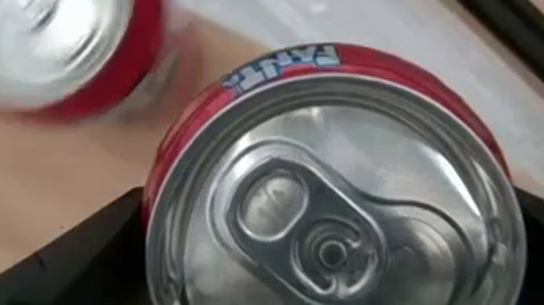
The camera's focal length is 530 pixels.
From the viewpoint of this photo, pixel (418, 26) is 12 inches away.
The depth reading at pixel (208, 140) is 3 inches.
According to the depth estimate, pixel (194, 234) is 3 inches from the camera.
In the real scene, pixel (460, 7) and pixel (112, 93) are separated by 9 inches, point to point.
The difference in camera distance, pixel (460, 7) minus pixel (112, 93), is 6 inches.
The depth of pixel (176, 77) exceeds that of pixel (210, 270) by 7 inches.
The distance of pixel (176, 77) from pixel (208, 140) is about 7 inches.
